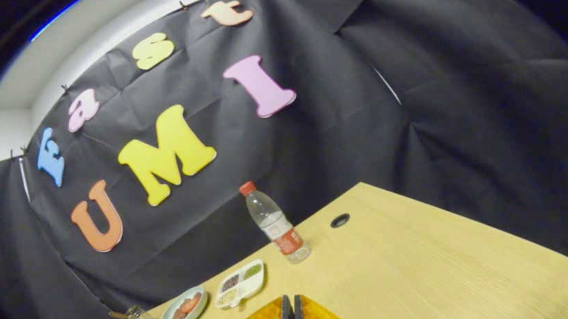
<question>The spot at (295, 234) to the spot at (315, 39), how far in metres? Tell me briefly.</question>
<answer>roughly 0.875 m</answer>
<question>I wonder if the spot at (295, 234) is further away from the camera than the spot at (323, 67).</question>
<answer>Nope</answer>
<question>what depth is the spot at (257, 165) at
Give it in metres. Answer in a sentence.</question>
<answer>It's roughly 0.822 m from the lens.</answer>
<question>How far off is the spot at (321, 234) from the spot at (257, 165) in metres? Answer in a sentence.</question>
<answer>I'd say 0.406 m.</answer>
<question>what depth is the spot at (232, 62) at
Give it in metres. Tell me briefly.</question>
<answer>Depth: 0.839 m.</answer>
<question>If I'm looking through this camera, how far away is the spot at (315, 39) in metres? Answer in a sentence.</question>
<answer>It's about 0.817 m away.</answer>
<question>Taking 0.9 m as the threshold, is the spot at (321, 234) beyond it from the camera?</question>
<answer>Nope</answer>
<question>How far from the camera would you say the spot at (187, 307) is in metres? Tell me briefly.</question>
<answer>Approximately 0.456 m.</answer>
